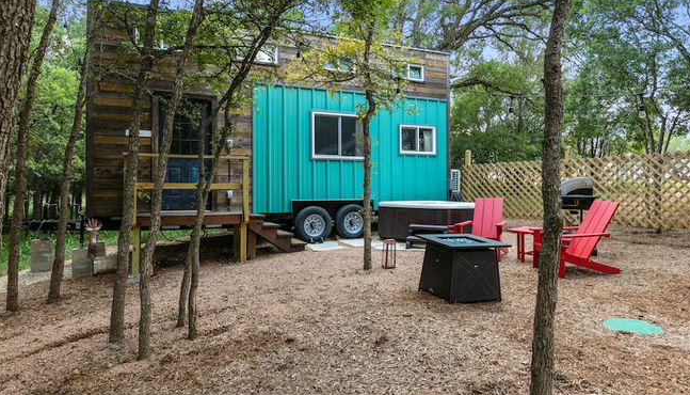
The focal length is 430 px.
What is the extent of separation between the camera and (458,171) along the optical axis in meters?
9.88

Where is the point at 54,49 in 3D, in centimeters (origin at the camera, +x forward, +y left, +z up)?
(472, 330, 168)

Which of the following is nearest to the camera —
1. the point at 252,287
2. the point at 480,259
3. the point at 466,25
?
the point at 480,259

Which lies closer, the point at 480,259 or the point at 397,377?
the point at 397,377

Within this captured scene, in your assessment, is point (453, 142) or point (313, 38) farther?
point (453, 142)

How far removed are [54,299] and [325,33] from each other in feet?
13.2

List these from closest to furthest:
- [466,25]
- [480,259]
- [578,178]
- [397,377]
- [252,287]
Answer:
[397,377]
[480,259]
[252,287]
[578,178]
[466,25]

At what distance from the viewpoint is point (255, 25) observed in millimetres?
3385

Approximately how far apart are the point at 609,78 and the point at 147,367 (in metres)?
10.3

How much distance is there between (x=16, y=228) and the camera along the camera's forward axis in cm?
433

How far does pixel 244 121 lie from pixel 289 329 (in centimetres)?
489

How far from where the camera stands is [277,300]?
3.85 m

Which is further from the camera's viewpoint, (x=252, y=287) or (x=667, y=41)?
(x=667, y=41)

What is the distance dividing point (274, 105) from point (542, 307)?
6266 mm

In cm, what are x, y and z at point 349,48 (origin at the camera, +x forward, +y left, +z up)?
(490, -5, 172)

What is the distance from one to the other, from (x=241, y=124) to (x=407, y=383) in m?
5.78

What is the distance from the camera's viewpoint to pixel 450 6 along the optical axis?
14970mm

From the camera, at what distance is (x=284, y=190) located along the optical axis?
7.40 metres

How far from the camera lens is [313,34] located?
12.1 ft

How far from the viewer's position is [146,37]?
320cm

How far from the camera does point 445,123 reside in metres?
9.02

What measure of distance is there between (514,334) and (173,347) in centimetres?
224

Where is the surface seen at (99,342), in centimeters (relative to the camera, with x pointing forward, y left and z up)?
(308, 180, -106)
